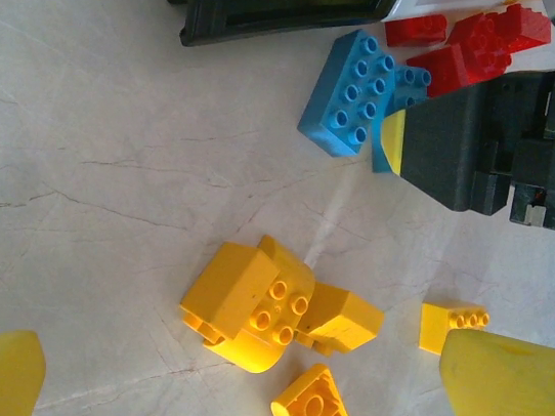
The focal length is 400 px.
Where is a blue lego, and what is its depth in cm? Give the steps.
Pixel: (352, 92)
Opposite edges: (327, 152), (376, 40)
Span in the image = sqrt((376 - 327)^2 + (152 - 40)^2) = 122 px
Real span ≈ 6.7 cm
Distance = focal length * real span / span in the image = 400 * 6.7 / 122 = 22.0 cm
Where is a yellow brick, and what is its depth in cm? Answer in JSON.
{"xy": [443, 318], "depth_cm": 26.8}
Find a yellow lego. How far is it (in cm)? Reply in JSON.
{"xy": [309, 412], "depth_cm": 20.5}
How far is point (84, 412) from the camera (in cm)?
16.6
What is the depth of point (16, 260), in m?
0.153
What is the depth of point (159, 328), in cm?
18.2
